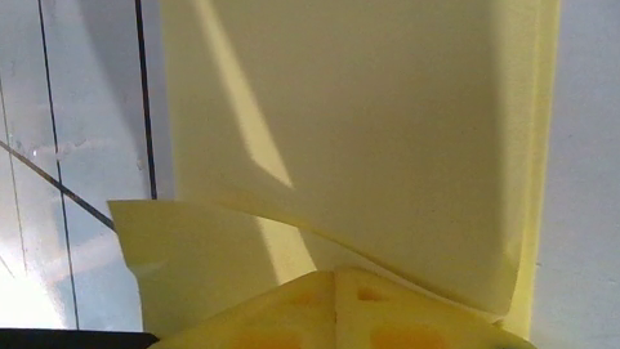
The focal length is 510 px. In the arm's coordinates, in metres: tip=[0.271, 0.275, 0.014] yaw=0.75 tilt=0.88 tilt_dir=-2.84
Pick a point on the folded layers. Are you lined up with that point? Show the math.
Folded layers: at (348, 16)
Spot straight below the gripper: (349, 291)
Gap right in the picture: about 0.002 m
Gap up in the picture: about 0.051 m
Picture right, in the arm's axes = (cos(yaw), sin(yaw)) = (cos(0.75), sin(0.75)) = (0.732, 0.682)
Picture up, in the arm's axes = (-sin(yaw), cos(yaw)) = (-0.682, 0.732)
Move = gap right * picture right + gap up * picture up = 0.002 * (0.732, 0.682) + 0.051 * (-0.682, 0.732) = (-0.033, 0.039) m
Target = tip + move = (0.271, 0.275) + (-0.033, 0.039) = (0.238, 0.314) m
Length of the move = sqrt((-0.033)^2 + 0.039^2) = 0.051 m
Lined up (within 0.02 m)? 0.051 >= 0.02, so no
